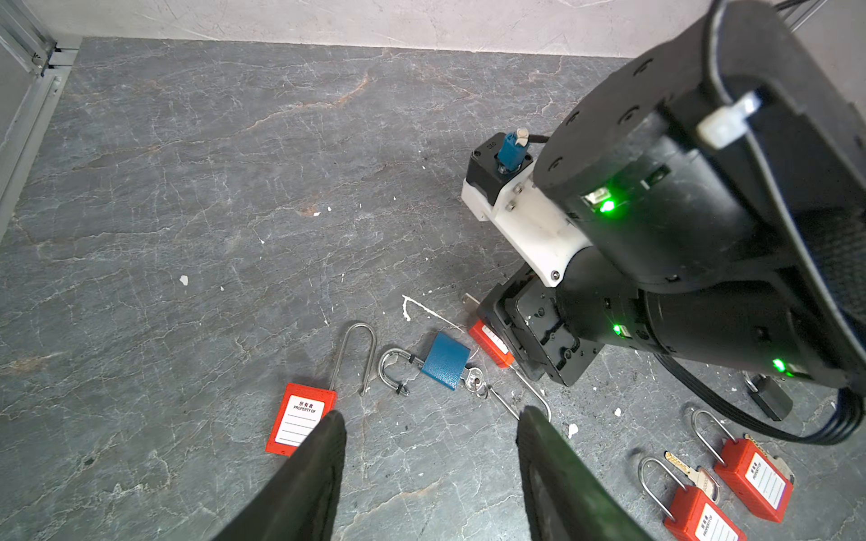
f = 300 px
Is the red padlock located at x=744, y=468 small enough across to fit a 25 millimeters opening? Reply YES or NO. NO
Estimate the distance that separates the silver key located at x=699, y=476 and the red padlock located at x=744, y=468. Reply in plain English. 35 millimeters
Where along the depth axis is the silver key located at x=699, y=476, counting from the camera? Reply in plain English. I'd say 278 millimeters.
